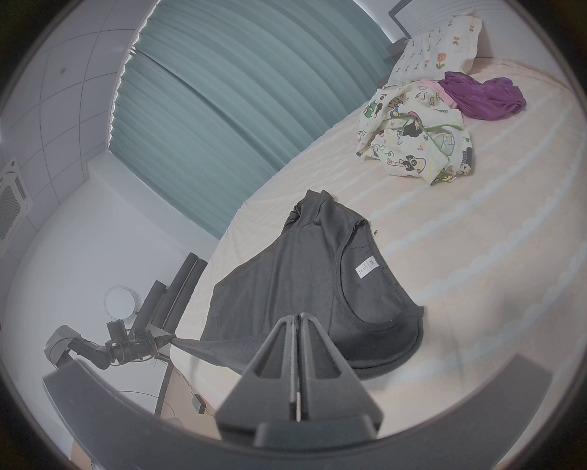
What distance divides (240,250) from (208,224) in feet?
6.86

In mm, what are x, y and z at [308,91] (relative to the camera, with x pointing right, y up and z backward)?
(129, 1221, -1071)

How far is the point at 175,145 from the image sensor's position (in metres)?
1.47

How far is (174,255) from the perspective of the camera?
203.8 cm

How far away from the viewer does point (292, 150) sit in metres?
1.47

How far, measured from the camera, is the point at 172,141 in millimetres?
1424

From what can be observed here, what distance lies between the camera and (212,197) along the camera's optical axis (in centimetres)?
200.3

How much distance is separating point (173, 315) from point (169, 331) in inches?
8.59

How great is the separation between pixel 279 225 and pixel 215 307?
360 millimetres

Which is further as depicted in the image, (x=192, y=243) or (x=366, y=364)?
(x=192, y=243)

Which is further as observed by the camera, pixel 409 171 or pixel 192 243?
pixel 192 243

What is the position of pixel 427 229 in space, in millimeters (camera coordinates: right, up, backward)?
(179, 7, -173)

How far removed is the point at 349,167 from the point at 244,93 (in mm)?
1408

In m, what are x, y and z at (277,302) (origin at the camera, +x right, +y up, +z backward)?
(-0.032, -0.134, -0.300)

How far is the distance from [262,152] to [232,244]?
3.711ft

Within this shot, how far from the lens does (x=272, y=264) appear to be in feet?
1.30

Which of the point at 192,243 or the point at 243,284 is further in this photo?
the point at 192,243

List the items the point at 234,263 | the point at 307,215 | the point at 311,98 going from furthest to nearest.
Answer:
the point at 311,98 > the point at 234,263 > the point at 307,215

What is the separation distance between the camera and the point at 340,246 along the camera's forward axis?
26.4 cm

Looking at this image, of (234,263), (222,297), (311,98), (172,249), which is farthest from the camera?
(172,249)

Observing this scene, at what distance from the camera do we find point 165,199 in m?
2.08

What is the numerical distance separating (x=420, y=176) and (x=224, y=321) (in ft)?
1.84

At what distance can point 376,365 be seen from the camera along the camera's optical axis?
0.386 ft
